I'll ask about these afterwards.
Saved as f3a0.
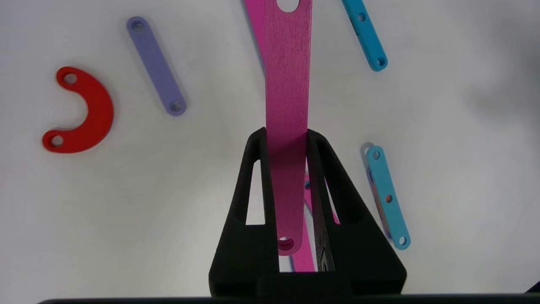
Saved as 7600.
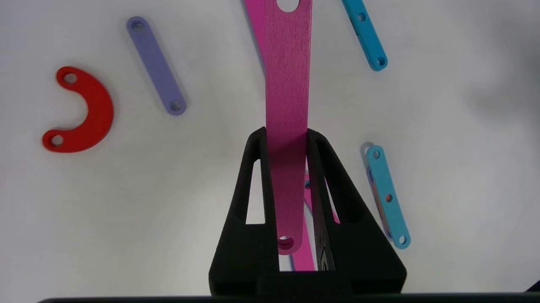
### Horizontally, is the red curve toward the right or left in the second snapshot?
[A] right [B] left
[B] left

